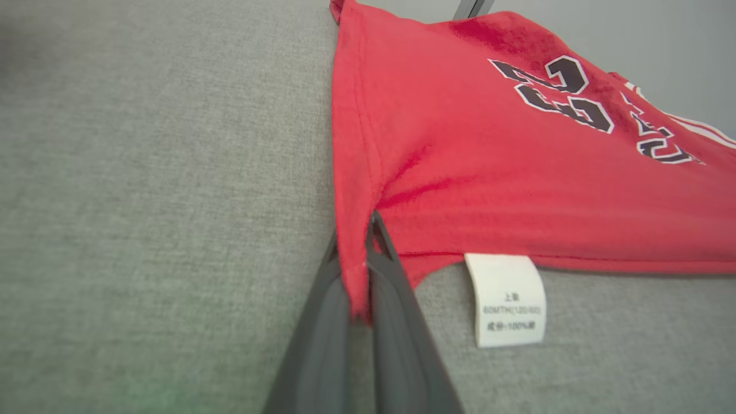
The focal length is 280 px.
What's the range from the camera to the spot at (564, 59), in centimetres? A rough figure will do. About 23 cm
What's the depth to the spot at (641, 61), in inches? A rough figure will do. About 24 in
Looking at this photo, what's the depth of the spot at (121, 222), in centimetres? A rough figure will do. About 9 cm
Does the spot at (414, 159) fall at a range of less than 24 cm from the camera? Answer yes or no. Yes
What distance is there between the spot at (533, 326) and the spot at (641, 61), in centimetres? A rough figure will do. About 84 cm
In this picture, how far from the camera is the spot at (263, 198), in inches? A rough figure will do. About 4 in
